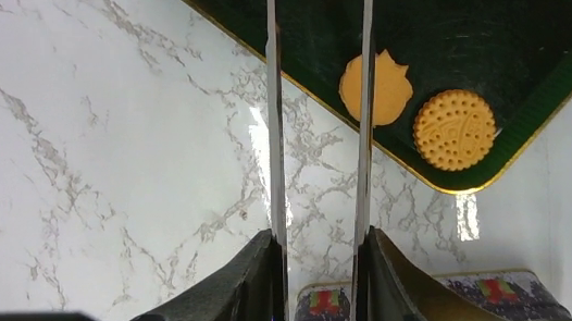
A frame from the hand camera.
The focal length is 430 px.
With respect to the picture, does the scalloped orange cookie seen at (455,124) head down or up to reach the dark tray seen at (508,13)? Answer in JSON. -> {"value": "up"}
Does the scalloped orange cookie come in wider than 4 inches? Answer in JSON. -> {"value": false}
